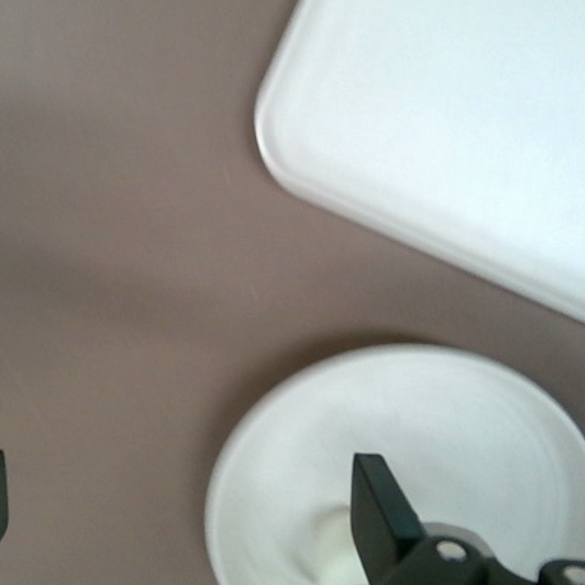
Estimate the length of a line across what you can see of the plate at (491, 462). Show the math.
Physical span ≈ 19.2 cm
Edge pixels: (206, 513), (582, 436)
Span in pixels = sqrt((582 - 206)^2 + (513 - 436)^2) = 384 px
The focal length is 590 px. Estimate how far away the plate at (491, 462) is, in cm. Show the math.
Distance from the camera = focal length * physical span / span in pixels = 590 * 19.2 / 384 = 29.5 cm
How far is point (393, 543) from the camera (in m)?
0.114
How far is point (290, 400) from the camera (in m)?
0.304
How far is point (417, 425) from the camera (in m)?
0.304
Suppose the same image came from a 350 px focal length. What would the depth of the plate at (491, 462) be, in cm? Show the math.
Distance from the camera = focal length * physical span / span in pixels = 350 * 19.2 / 384 = 17.5 cm
